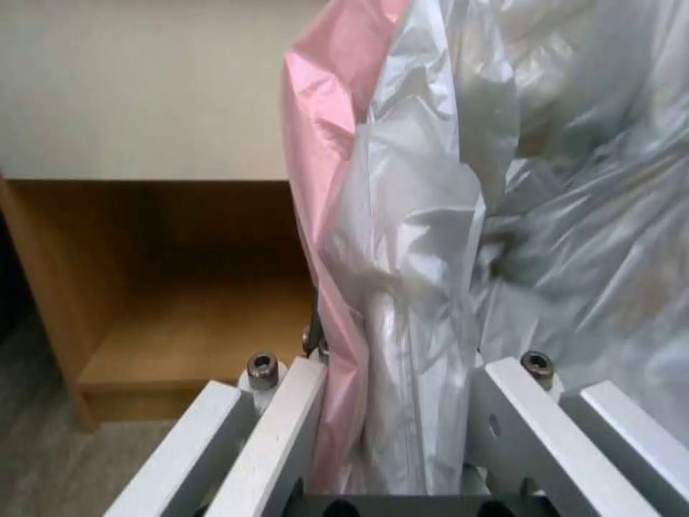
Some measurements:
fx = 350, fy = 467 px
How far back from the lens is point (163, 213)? The depth is 66.3 centimeters.
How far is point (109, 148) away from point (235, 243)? 36.4 centimeters
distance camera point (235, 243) About 69.7 centimeters.
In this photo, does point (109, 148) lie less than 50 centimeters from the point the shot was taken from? yes
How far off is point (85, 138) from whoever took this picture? 33.1 centimeters, roughly.
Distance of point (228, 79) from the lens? Somewhere near 32.0 centimeters.
